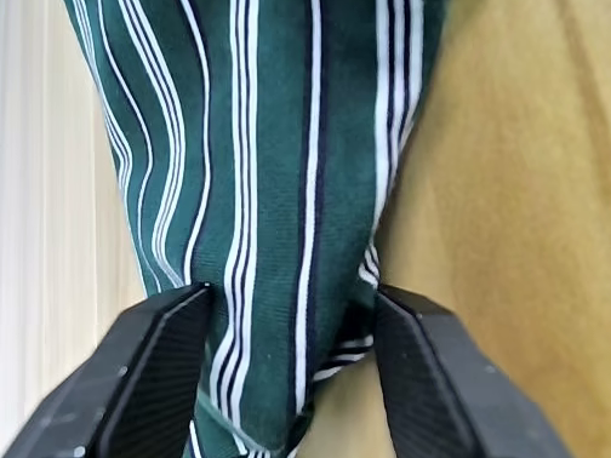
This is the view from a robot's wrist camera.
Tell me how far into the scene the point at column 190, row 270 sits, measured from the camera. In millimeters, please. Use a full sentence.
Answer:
The point at column 190, row 270 lies at roughly 110mm from the camera.
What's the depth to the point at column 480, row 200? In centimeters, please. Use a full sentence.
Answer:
The point at column 480, row 200 has a depth from the camera of 8.6cm.
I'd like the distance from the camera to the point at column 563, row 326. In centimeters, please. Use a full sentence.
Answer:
Seen from the camera, the point at column 563, row 326 lies at a depth of 7.5cm.
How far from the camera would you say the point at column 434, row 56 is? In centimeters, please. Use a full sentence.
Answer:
From where the picture was taken, the point at column 434, row 56 is about 8.9cm away.
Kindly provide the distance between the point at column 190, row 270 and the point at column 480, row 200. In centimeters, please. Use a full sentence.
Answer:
Taking depth into account, the point at column 190, row 270 and the point at column 480, row 200 are 8.1cm apart.
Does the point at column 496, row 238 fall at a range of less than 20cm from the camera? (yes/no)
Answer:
Yes.
